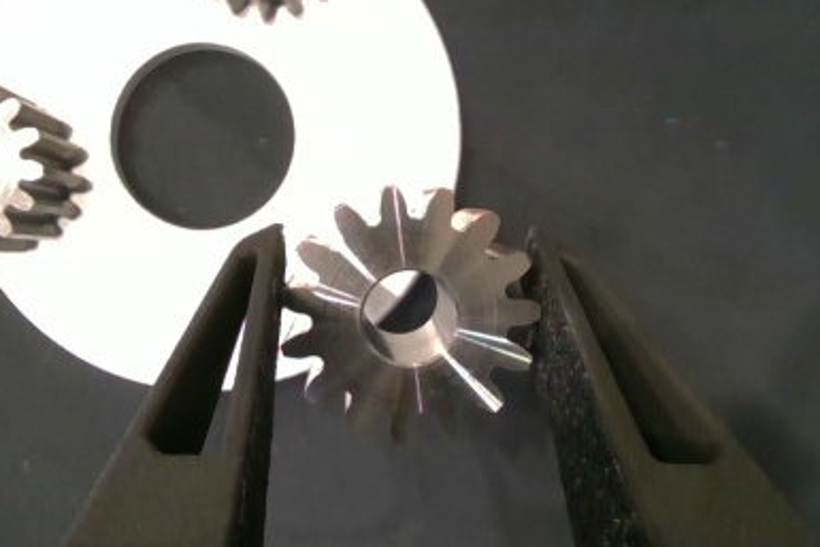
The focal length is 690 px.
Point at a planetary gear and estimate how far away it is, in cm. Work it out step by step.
Location: (399, 371)
Edges: (289, 304), (531, 321)
Size in pixels = sqrt((531 - 289)**2 + (321 - 304)**2) = 243 px
True size ~ 3.9 cm
Depth = focal length * true size / size in pixels = 690 * 3.9 / 243 = 11.1 cm
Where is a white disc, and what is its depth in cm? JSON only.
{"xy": [101, 5], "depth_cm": 18.6}
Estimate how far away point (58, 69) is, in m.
0.19
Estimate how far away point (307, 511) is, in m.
0.20
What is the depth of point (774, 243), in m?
0.20
